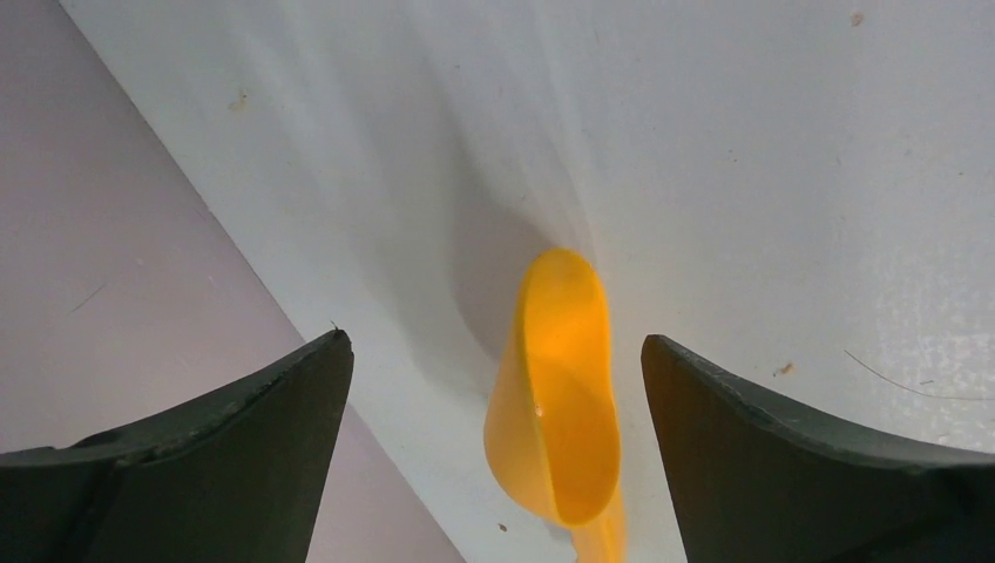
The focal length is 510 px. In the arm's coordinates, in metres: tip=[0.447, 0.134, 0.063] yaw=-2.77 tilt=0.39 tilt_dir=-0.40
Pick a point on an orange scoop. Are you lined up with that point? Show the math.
Orange scoop: at (533, 413)
Spot straight below the gripper: (517, 288)
Error right in the picture: about 0.015 m
Error up in the picture: about -0.026 m
Picture right, in the arm's axes = (cos(yaw), sin(yaw)) = (cos(-2.77), sin(-2.77)) = (-0.932, -0.363)
Picture up, in the arm's axes = (-sin(yaw), cos(yaw)) = (0.363, -0.932)
Move = error right * picture right + error up * picture up = 0.015 * (-0.932, -0.363) + (-0.026) * (0.363, -0.932) = (-0.023, 0.019) m
Target = tip + move = (0.447, 0.134) + (-0.023, 0.019) = (0.424, 0.153) m
Distance to move = sqrt((-0.023)^2 + 0.019^2) = 0.030 m
Lined up (within 0.02 m)? 0.030 >= 0.02, so no
